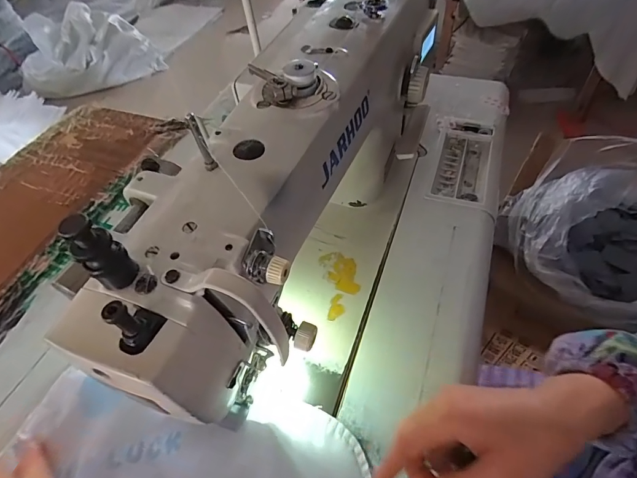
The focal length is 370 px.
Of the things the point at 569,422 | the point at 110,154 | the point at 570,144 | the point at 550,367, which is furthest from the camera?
the point at 570,144

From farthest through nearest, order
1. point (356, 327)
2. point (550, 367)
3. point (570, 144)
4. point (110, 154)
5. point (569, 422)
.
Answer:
point (570, 144), point (110, 154), point (356, 327), point (550, 367), point (569, 422)

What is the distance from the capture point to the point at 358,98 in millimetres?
317

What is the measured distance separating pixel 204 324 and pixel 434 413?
7.10 inches

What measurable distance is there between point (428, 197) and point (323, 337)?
23.8cm

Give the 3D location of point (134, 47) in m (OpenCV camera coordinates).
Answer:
(-1.163, -1.223, 2.315)

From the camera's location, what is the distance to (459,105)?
1.988ft

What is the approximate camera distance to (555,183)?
2.390ft

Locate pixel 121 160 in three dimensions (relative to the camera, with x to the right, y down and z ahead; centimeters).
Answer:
(-31.6, -12.7, 59.7)

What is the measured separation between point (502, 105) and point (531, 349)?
52.3 cm

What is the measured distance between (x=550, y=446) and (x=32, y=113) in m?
2.37

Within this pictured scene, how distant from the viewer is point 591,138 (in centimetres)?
68.3

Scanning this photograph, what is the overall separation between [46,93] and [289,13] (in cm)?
164.2

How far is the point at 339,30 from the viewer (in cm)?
34.1

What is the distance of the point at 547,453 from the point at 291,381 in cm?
21.5

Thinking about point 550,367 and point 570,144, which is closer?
point 550,367

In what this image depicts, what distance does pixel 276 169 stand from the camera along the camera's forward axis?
23.9cm

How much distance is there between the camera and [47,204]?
21.58 inches

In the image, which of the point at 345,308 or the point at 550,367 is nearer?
the point at 550,367

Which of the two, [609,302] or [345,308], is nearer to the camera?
[345,308]

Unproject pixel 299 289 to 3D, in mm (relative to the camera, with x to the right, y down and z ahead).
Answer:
(-21, 57, 429)

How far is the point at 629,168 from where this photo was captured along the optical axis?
0.75 metres

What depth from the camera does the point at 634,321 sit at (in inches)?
24.04
